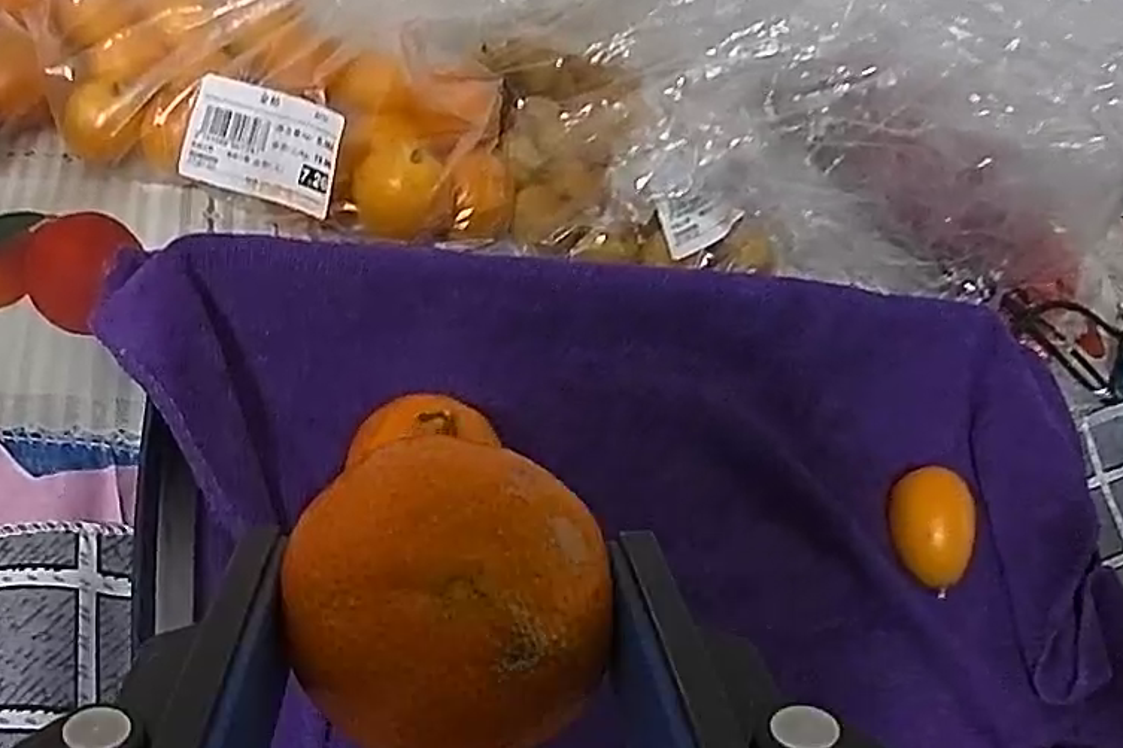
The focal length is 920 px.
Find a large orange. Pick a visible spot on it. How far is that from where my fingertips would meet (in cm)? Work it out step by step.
Where the fingertips would meet: at (446, 561), depth: about 13.1 cm
Large orange: at (442, 575), depth: about 9.6 cm
Ahead = object depth - fingertip depth = 9.6 - 13.1 = -3.5 cm
Right of the fingertips: about 0.0 cm
Down from the fingertips: about -0.7 cm
Distance = sqrt(ahead^2 + right^2 + down^2) = sqrt((-3.5)^2 + 0.0^2 + (-0.7)^2) = 3.6 cm
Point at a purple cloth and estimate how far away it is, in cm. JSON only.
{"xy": [747, 420], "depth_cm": 29.9}
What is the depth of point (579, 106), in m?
0.329
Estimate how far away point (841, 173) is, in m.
0.319
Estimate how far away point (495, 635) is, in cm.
9.4
